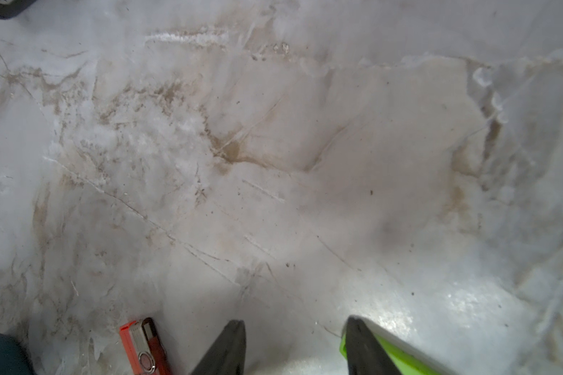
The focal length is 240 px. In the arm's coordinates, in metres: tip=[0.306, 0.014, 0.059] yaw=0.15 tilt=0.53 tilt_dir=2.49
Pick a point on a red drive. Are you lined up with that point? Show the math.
Red drive: pixel (146, 354)
Going straight down, the gripper lands at: (329, 282)
Gap right in the picture ≈ -0.140 m
Gap up in the picture ≈ -0.073 m
Picture right, in the arm's axes = (cos(yaw), sin(yaw)) = (cos(0.15), sin(0.15)) = (0.989, 0.149)
Picture up, in the arm's axes = (-sin(yaw), cos(yaw)) = (-0.149, 0.989)
Move = gap right × picture right + gap up × picture up = -0.140 × (0.989, 0.149) + (-0.073) × (-0.149, 0.989) = (-0.128, -0.093) m
Target = tip + move = (0.306, 0.014) + (-0.128, -0.093) = (0.178, -0.079) m
Distance to move = √((-0.128)² + (-0.093)²) = 0.158 m
Lined up (within 0.02 m)? 0.158 ≥ 0.02, so no
